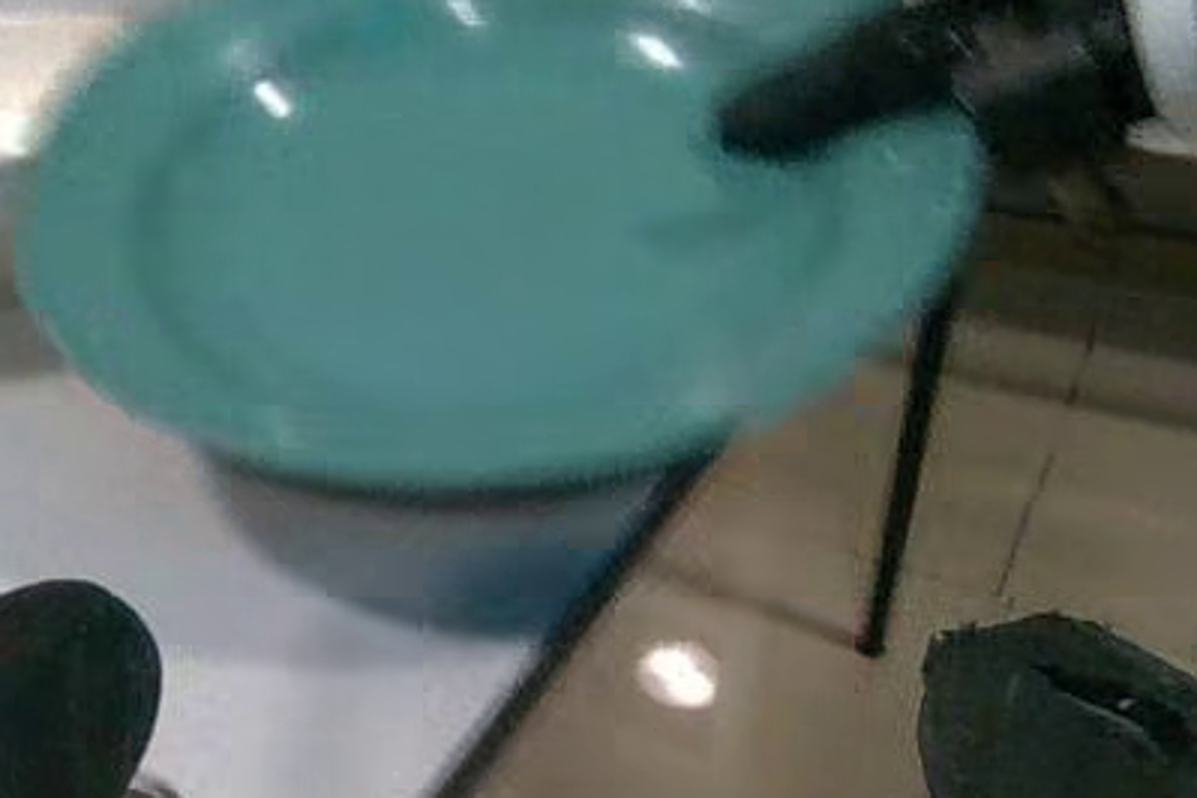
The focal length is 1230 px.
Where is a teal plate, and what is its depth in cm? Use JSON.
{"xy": [394, 217], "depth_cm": 31.7}
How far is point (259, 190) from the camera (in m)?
0.326
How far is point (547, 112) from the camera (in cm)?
33.4
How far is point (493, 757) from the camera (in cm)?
24.8
